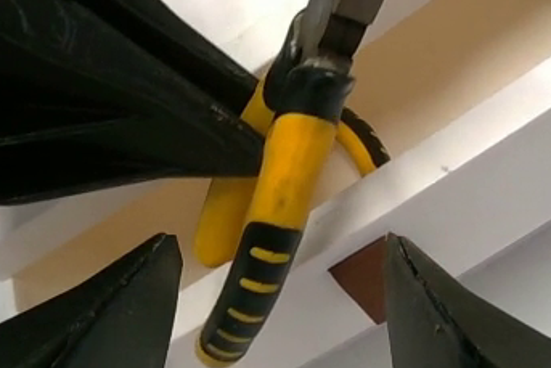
Prompt: What lateral offset separates the pliers from the gripper's fingertips in centimetres?
Response: right: 0.4 centimetres

Prompt: In the direction the gripper is pointing, how far off is the pliers?
1: 0.9 centimetres
2: 0.4 centimetres
3: 0.2 centimetres
4: 2.0 centimetres
Response: 4

